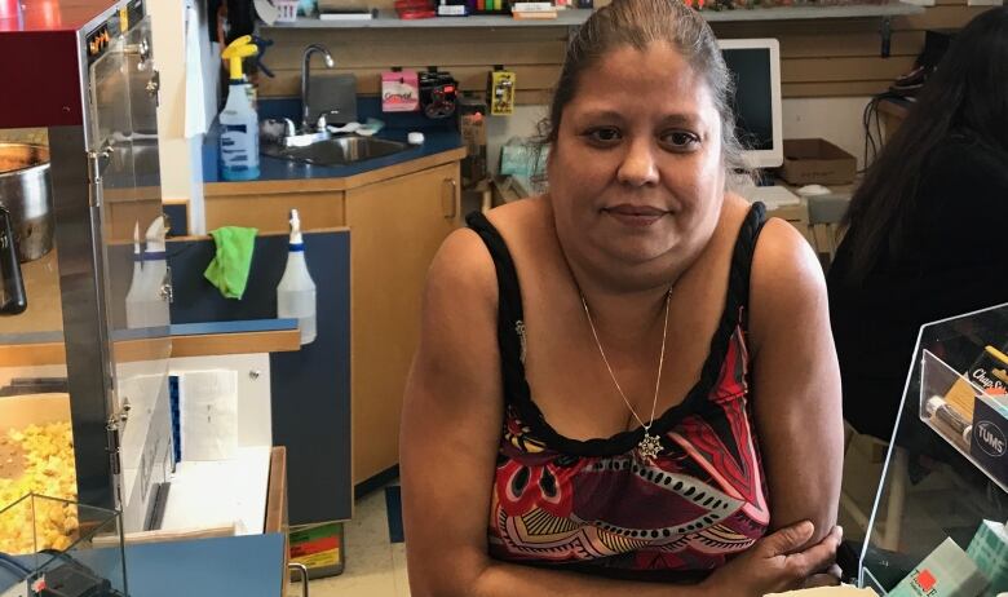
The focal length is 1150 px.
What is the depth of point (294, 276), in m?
3.006
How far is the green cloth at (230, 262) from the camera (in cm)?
293.4
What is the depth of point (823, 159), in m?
4.086
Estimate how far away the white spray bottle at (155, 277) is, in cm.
195.1
